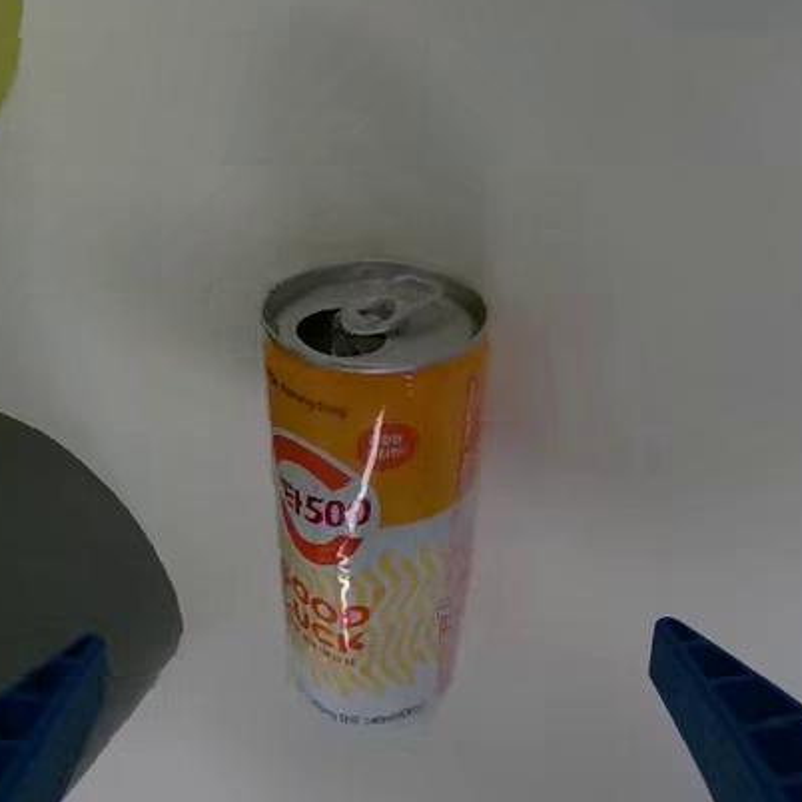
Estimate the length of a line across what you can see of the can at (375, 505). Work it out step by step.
Actual span ≈ 13.1 cm
Edge pixels: (375, 262), (375, 723)
Span in the image = 723 − 262 = 461 px
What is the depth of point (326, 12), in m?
0.178
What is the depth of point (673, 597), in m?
0.217
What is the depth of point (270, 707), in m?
0.361
